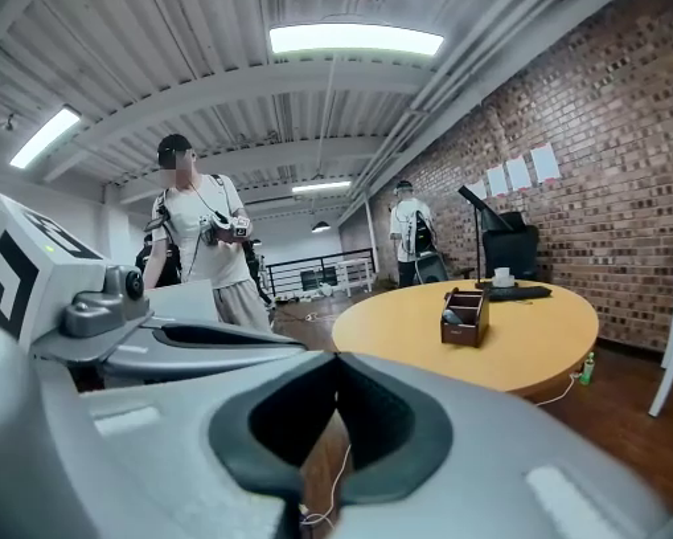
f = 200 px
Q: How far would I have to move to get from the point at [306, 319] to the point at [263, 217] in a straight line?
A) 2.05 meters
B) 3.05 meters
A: B)
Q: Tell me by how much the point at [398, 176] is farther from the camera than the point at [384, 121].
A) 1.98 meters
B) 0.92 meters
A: B)
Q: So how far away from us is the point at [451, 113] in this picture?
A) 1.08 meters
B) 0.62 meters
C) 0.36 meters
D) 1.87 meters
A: D)
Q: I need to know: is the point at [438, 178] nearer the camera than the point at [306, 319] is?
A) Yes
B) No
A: A)
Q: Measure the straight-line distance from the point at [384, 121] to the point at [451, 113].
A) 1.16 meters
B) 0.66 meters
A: A)
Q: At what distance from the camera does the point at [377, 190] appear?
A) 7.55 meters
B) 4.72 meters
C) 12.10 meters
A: B)
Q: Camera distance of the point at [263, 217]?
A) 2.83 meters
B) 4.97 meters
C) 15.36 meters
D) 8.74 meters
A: B)
